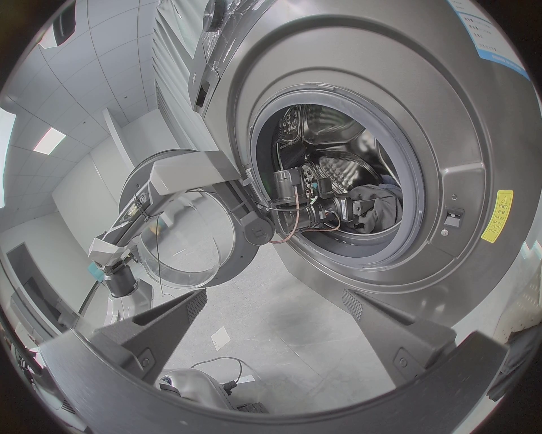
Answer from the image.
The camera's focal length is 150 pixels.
* **the spot at (228, 327)/the spot at (384, 105) closer to camera:** The spot at (384, 105)
* **the spot at (222, 336) depth estimate:** 53 centimeters
* **the spot at (247, 147)-the spot at (194, 234) closer to camera:** The spot at (247, 147)
* **sensor-to-spot at (299, 183) distance:** 26 centimeters
* **depth at the spot at (162, 134):** 298 centimeters
* **the spot at (194, 234) / the spot at (228, 327) distance:** 49 centimeters
